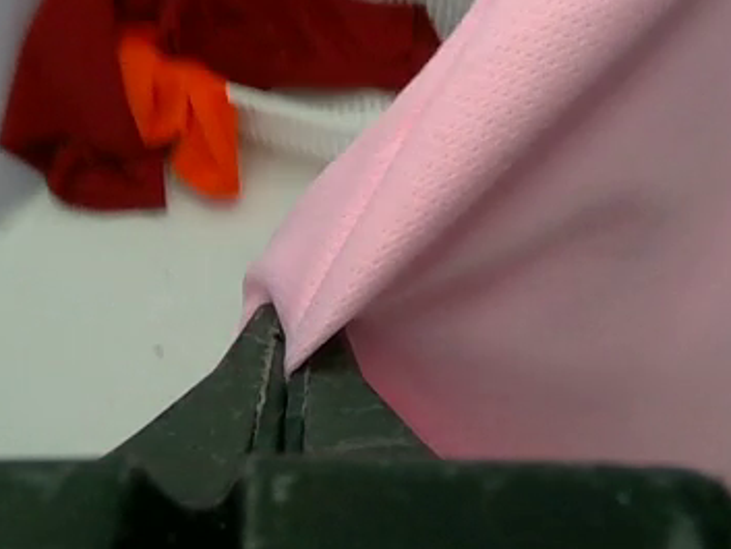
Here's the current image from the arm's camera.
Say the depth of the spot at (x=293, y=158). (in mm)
766 millimeters
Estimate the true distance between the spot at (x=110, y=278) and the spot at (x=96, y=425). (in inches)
5.5 inches
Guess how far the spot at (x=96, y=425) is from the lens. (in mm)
625 millimeters
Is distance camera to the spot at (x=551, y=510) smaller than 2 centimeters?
No
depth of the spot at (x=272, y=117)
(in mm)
701 millimeters
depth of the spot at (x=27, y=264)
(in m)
0.725 meters
